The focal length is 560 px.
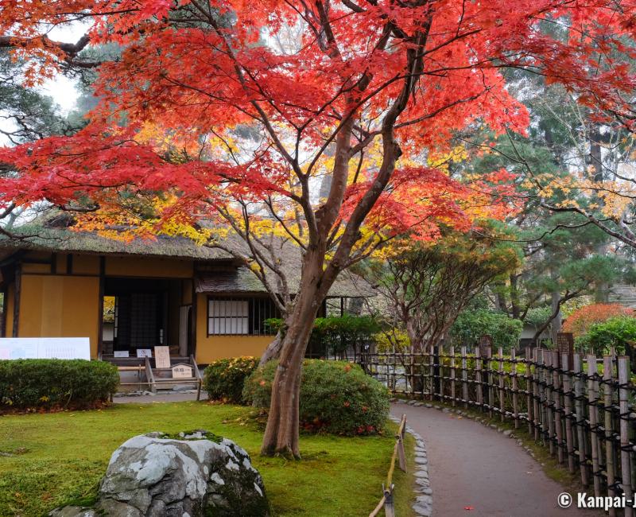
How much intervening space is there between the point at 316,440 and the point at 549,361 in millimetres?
3247

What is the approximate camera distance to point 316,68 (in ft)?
19.2

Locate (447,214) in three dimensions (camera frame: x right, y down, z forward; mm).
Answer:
(2049, -695, 8820)

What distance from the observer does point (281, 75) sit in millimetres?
5762

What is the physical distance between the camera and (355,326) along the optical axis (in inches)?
581

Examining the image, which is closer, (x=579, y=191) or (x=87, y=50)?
(x=87, y=50)

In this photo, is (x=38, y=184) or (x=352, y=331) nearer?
(x=38, y=184)

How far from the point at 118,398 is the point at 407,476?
9655 mm

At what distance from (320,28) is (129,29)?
2.85 m

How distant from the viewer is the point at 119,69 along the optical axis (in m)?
5.84

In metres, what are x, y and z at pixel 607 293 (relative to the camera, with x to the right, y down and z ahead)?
(10.49, 1.25, 20.27)

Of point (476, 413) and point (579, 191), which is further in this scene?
point (579, 191)

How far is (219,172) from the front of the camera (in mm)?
6367

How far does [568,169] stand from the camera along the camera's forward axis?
966 inches

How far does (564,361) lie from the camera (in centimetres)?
619

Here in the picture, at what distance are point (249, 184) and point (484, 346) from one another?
596 centimetres

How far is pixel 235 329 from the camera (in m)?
17.8

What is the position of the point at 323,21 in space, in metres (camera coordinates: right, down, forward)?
(0.06, -2.68, 6.33)

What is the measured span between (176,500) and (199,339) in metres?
14.0

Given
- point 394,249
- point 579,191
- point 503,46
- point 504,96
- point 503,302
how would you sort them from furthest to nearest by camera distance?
1. point 503,302
2. point 579,191
3. point 394,249
4. point 504,96
5. point 503,46

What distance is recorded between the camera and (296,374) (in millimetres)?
6281

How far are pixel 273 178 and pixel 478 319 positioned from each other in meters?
15.1

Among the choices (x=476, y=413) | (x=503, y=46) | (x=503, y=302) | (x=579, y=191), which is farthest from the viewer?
(x=503, y=302)
